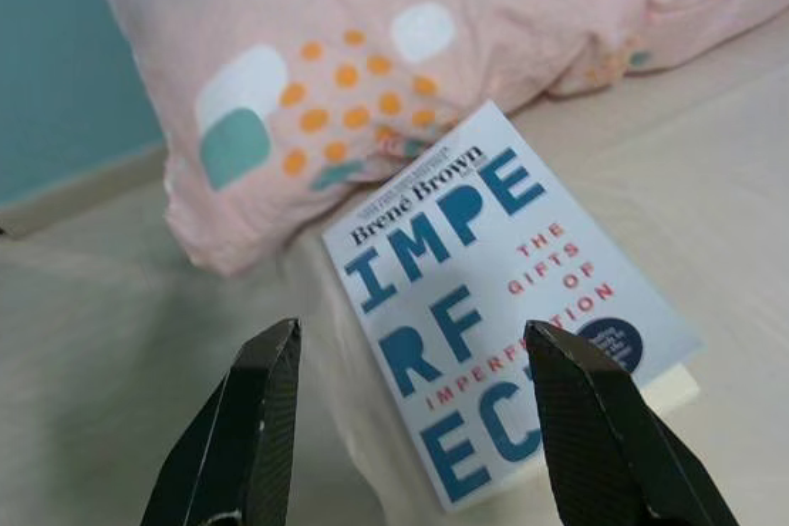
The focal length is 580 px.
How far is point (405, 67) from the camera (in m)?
0.356
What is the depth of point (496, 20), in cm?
36.0
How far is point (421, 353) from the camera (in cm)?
33.0
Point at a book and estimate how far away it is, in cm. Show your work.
Location: (472, 246)
Edges: (374, 355), (611, 240)
Apparent span = sqrt((611 - 374)^2 + (355 - 240)^2) = 263 px
Actual span ≈ 14.6 cm
Distance = focal length * actual span / apparent span = 580 * 14.6 / 263 = 32.2 cm
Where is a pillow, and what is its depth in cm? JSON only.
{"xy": [307, 56], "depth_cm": 35.1}
